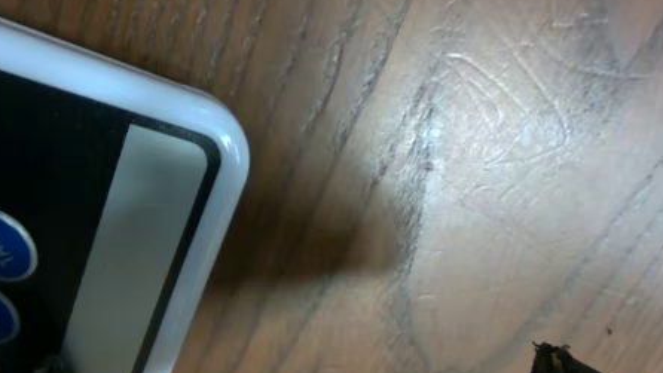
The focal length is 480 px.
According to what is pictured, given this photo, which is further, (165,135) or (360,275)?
(360,275)

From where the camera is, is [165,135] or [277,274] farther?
[277,274]

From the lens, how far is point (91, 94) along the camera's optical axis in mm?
74

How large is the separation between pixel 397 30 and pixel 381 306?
69mm

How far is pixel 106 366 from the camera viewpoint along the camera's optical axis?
0.305 feet

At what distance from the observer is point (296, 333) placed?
0.123m

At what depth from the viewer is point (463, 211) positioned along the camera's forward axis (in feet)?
0.410

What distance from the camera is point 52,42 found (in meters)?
0.072

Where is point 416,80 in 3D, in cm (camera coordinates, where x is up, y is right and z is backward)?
(2.3, 1.9, -10.9)

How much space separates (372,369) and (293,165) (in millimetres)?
65

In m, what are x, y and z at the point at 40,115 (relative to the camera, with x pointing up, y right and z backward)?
(0.011, -0.045, -0.072)

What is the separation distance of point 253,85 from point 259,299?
5.1cm

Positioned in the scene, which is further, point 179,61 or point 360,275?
point 360,275

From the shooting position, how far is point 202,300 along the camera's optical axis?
11.2 centimetres

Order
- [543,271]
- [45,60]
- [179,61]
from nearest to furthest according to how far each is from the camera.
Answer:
[45,60] < [179,61] < [543,271]

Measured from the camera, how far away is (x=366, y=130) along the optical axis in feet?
0.360

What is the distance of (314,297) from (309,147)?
0.039 meters

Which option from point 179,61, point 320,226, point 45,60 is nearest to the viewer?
point 45,60

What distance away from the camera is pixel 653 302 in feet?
0.522

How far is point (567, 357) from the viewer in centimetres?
9.0

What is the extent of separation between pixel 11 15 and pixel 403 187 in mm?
87

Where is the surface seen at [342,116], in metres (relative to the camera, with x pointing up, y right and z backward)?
(0.015, 0.002, -0.107)

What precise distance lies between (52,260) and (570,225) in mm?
128
